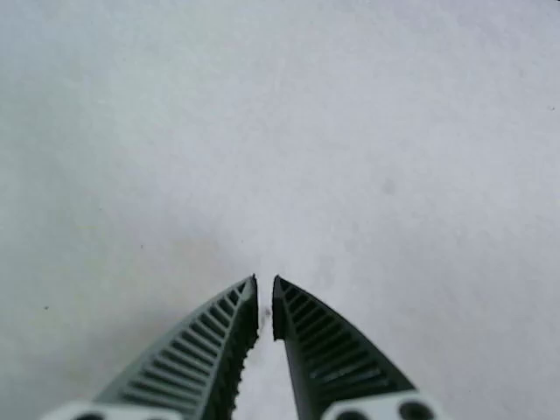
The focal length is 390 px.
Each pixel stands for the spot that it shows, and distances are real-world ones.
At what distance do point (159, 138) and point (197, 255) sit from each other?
2.45 inches

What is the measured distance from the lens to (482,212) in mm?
206

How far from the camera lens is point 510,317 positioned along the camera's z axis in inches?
7.35

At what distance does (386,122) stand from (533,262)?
10.5cm

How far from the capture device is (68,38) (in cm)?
20.7

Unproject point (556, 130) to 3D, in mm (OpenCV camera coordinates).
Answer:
(165, -48, 236)

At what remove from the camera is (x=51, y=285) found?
0.163m

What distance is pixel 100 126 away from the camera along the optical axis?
19.0cm

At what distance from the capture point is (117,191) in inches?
7.07

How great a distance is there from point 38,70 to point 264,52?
116 mm

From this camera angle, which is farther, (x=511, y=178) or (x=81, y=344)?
(x=511, y=178)

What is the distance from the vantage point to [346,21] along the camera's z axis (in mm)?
240

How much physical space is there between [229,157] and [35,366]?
11.8 cm

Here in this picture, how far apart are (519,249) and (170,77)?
0.663 ft

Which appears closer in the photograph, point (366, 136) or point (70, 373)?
point (70, 373)

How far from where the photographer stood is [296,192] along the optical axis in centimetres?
19.3

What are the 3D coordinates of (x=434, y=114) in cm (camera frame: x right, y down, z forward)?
(8.7, -5.5, 22.4)

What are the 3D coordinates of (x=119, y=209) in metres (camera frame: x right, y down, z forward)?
(-0.072, -0.001, 0.177)

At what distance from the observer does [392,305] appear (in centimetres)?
17.9

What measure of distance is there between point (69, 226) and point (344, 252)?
123 millimetres
